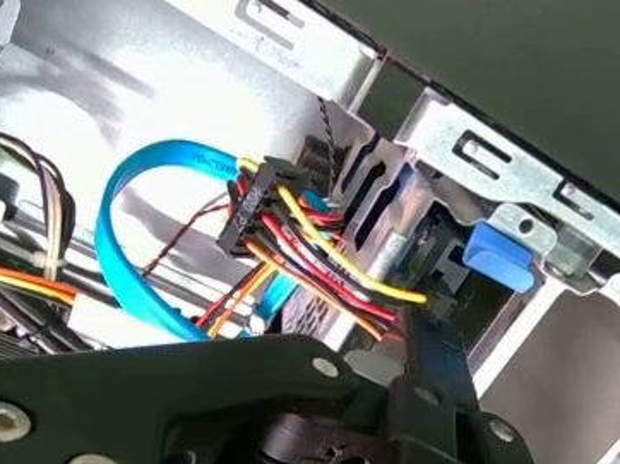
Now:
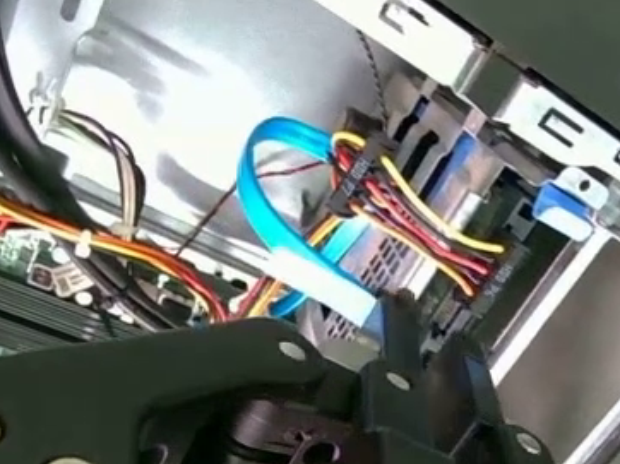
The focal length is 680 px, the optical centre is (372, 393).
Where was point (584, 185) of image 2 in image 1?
[526, 226]
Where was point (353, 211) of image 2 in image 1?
[250, 251]
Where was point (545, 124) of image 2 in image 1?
[461, 150]
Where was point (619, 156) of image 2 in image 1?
[560, 191]
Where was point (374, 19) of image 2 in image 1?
[232, 18]
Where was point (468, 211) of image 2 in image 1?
[390, 254]
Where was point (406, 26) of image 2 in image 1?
[274, 27]
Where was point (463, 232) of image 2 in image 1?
[382, 278]
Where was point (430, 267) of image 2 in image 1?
[347, 320]
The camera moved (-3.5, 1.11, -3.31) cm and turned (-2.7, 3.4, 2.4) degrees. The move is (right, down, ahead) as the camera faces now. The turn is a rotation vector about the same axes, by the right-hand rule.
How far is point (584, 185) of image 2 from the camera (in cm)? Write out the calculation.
In image 1: (526, 226)
Lens distortion: small
With the camera's turn undone = (526, 226) rotated by (2.7, -3.4, -2.4) degrees = (478, 188)
Parallax in x = 478 - 584 = -106 px
Pixels from centre = 478 - 372 = 106 px
Depth = (focal length * move right - pixels from centre * move ahead) / parallax = (680 * (-3.5) - 106 * (-3.31)) / (-106) = (-2380 - (-350.86)) / (-106) = -2029.14 / (-106) = 19.1 cm
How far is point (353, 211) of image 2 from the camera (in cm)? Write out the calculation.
In image 1: (250, 251)
Lens distortion: small
With the camera's turn undone = (250, 251) rotated by (2.7, -3.4, -2.4) degrees = (200, 221)
Parallax in x = 200 - 353 = -153 px
Pixels from centre = 200 - 372 = -172 px
Depth = (focal length * move right - pixels from centre * move ahead) / parallax = (680 * (-3.5) - (-172) * (-3.31)) / (-153) = (-2380 - 569.32) / (-153) = -2949.32 / (-153) = 19.3 cm
